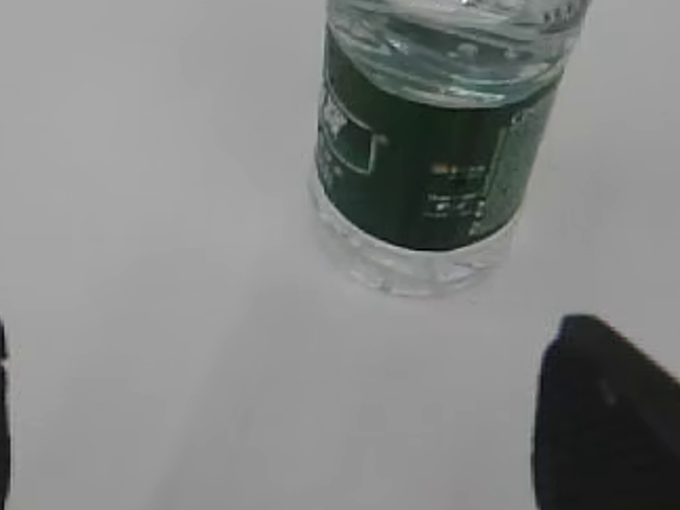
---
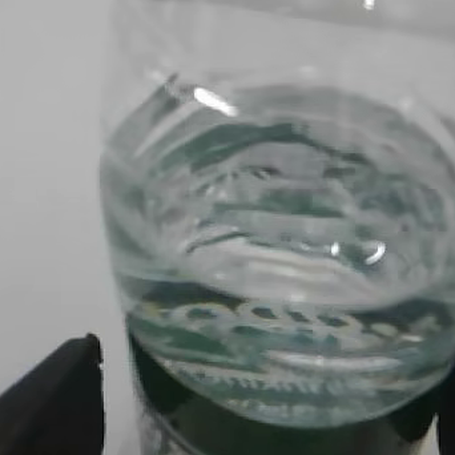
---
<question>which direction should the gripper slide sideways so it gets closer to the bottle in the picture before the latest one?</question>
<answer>right</answer>
